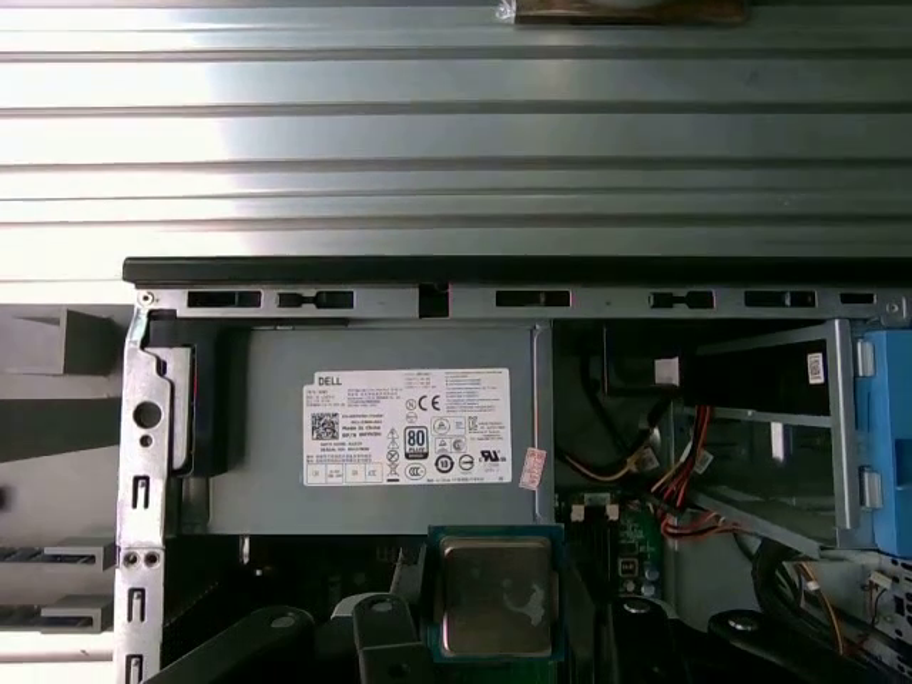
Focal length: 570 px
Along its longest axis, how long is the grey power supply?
Around 0.114 metres, longest side.
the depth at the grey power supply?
Around 0.211 metres.
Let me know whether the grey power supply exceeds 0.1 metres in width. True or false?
False
